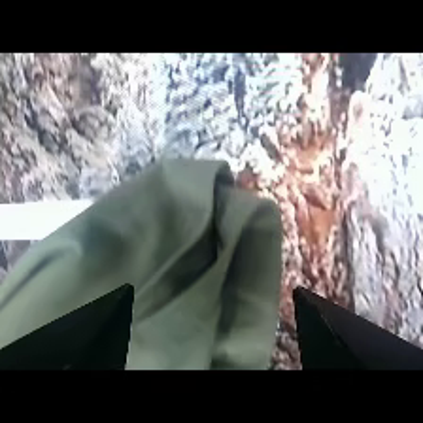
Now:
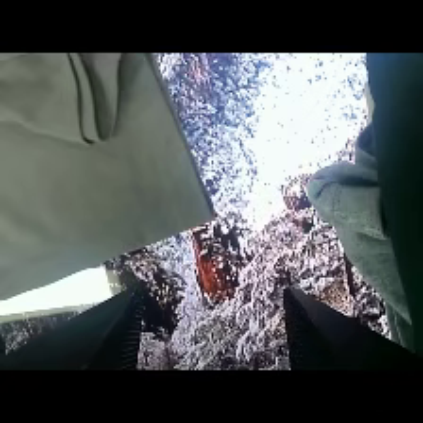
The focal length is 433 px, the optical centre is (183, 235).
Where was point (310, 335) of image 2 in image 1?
on the gripper
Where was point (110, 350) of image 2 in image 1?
on the gripper
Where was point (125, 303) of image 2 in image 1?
on the gripper
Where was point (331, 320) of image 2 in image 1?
on the gripper
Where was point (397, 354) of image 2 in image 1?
on the gripper
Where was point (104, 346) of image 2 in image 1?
on the gripper
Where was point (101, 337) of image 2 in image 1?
on the gripper
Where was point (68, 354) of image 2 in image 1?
on the gripper
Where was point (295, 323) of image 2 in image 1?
on the gripper
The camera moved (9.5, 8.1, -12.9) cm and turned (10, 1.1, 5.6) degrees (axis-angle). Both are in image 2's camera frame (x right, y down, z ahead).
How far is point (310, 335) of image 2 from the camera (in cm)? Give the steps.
Same point in image 1: it moves with the camera, so can't triangulate
Depth by eye ≈ 13.4 cm
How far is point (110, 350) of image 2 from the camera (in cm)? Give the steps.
Same point in image 1: it moves with the camera, so can't triangulate
Depth by eye ≈ 13.0 cm
